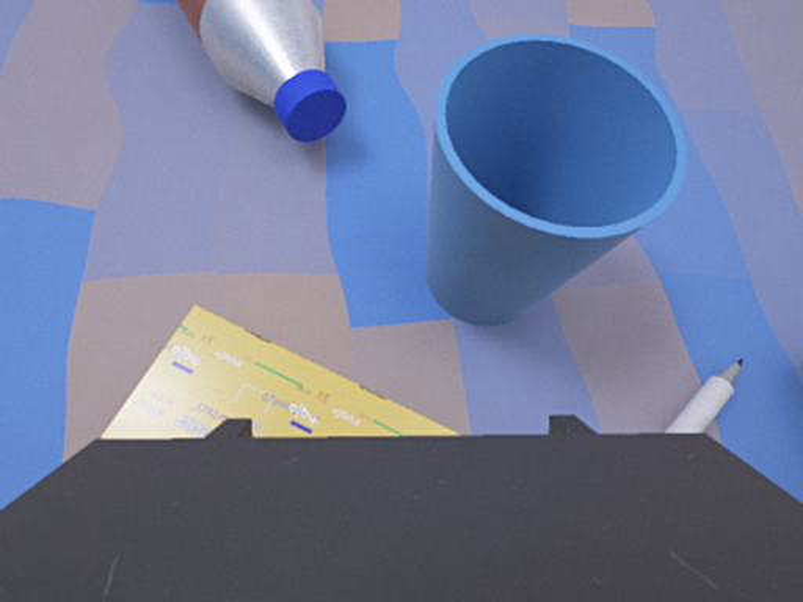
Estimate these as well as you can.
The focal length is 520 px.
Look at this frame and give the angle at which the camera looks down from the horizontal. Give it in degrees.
66
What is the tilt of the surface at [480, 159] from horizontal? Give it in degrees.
83
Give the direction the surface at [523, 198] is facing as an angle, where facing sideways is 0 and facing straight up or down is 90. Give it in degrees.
7
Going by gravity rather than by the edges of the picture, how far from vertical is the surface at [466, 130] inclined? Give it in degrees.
7
